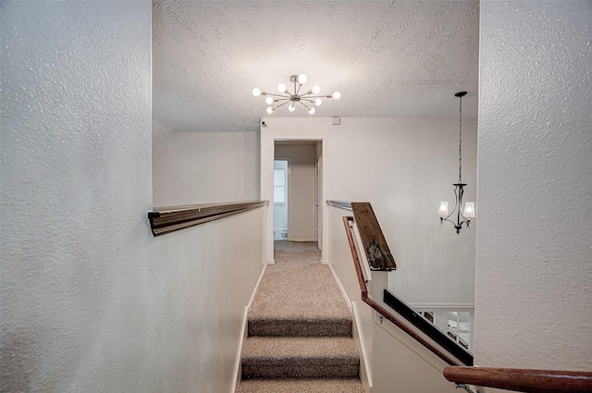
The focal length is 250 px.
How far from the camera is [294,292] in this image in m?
2.78

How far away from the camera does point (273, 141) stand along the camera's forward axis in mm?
4133

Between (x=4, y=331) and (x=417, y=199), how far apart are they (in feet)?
14.9

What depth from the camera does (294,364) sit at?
2.05 m

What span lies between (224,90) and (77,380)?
10.2 feet

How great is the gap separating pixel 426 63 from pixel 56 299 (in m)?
2.97

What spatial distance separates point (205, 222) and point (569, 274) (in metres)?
1.24

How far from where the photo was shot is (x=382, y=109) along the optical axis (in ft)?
12.3

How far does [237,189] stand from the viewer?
5.07 metres

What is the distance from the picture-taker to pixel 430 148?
4.18 metres

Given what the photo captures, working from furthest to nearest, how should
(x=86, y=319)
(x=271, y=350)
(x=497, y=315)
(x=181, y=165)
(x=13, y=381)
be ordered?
1. (x=181, y=165)
2. (x=271, y=350)
3. (x=497, y=315)
4. (x=86, y=319)
5. (x=13, y=381)

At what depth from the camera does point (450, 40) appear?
2027 mm

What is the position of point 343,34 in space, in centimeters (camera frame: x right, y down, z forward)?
(38, -128, 197)

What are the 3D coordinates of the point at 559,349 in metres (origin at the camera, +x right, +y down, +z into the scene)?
(0.68, 0.39, 0.64)

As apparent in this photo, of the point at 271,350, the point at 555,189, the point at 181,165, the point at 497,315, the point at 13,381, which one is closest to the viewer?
the point at 13,381

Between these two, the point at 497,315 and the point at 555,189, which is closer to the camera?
the point at 555,189

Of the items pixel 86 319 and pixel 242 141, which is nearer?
pixel 86 319

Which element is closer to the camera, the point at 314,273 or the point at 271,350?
the point at 271,350

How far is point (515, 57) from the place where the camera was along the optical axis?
791mm

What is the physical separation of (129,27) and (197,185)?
15.2ft

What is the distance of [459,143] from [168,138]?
5392mm

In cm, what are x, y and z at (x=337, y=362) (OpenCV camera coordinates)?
(34, 137, 204)

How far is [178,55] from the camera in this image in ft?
7.48
